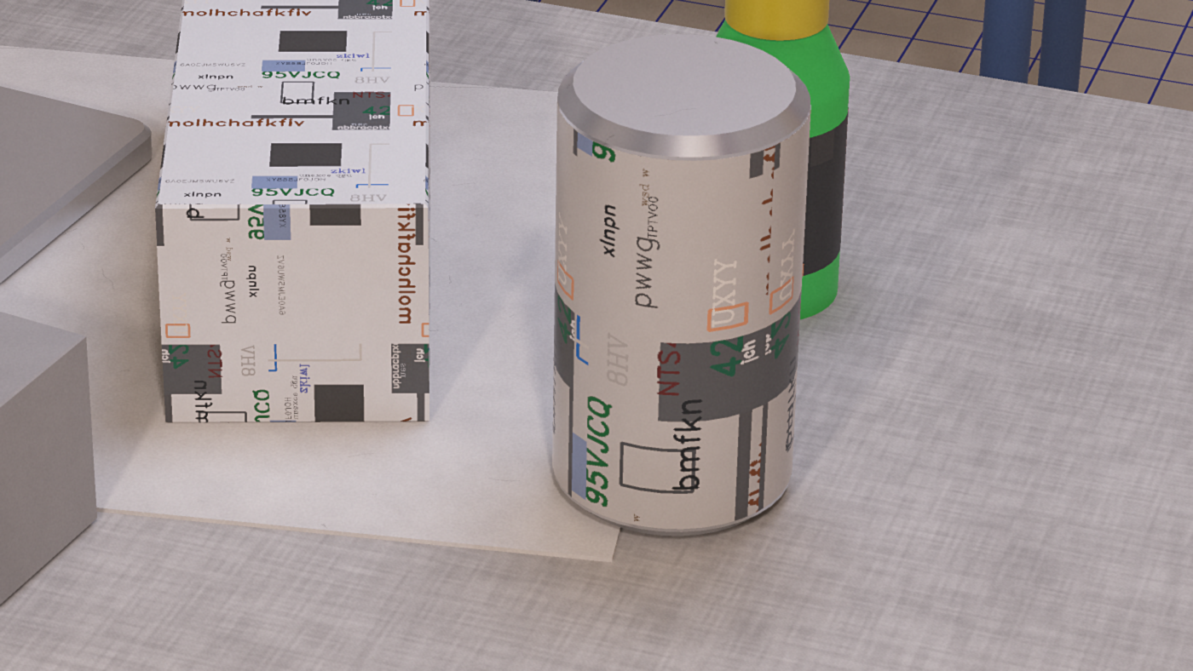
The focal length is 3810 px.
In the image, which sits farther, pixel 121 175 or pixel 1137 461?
pixel 121 175

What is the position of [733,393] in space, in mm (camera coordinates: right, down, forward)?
(36, 15, 1002)

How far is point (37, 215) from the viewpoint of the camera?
3.766ft

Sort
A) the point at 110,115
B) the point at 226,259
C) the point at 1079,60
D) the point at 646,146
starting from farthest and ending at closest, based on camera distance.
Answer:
1. the point at 1079,60
2. the point at 110,115
3. the point at 226,259
4. the point at 646,146

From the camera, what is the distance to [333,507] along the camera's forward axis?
3.398ft

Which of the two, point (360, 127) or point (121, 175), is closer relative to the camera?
point (360, 127)

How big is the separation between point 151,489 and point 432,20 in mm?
303

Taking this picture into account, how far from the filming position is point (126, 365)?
1097 mm

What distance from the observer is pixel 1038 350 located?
111.6 centimetres

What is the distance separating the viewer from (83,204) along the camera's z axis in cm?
116.8

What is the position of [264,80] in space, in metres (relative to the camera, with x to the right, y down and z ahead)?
(-0.096, -0.074, 1.100)

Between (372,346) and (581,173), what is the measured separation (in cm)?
10.9

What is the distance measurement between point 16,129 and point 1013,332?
12.59 inches

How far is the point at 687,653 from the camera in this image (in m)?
0.982

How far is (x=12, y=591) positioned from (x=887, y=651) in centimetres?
22.9

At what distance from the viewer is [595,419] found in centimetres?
101.2

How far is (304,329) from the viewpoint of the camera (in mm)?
1056
